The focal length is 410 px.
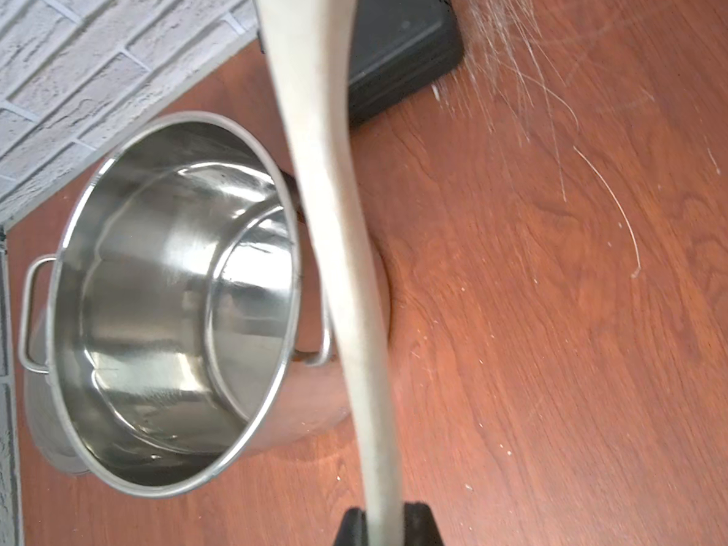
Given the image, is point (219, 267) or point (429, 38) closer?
point (429, 38)

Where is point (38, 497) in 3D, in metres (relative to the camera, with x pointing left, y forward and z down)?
(0.466, 0.608, 0.304)

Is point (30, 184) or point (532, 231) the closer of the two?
point (532, 231)

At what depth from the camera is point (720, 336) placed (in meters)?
0.285

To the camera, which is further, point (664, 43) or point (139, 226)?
point (139, 226)

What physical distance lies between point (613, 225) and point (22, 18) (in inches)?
25.41

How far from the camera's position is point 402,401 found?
38.3cm

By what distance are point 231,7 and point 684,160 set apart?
527 mm

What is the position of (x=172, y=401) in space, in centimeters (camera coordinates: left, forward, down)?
(19.5, 43.1, 12.4)

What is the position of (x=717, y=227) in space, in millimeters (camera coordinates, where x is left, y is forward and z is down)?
(-268, 298, -31)

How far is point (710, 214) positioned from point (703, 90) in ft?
0.312

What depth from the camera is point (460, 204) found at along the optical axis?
1.284 feet

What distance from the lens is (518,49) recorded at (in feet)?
1.286

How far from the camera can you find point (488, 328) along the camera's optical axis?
360mm

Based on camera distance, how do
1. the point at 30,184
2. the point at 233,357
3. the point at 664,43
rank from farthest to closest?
1. the point at 30,184
2. the point at 233,357
3. the point at 664,43

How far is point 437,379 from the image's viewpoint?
14.65 inches

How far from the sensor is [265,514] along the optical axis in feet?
1.409

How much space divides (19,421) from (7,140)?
1.299ft

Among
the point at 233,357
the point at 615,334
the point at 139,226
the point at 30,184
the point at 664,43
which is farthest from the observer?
the point at 30,184

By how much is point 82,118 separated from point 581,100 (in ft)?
2.174

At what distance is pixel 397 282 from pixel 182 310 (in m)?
0.245

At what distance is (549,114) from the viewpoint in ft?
1.211

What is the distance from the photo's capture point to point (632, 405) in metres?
0.301
